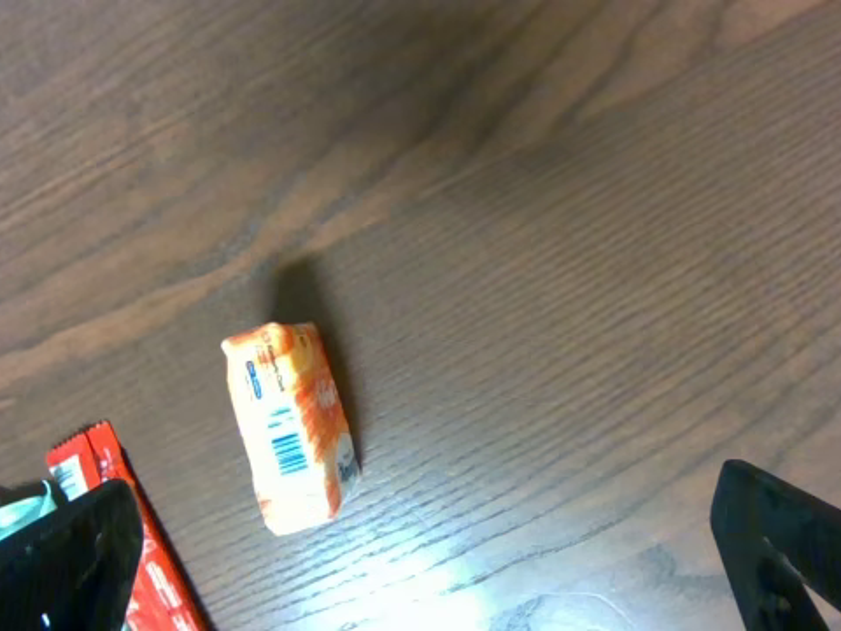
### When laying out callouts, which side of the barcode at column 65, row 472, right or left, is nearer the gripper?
right

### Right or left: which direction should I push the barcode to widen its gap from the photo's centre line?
left

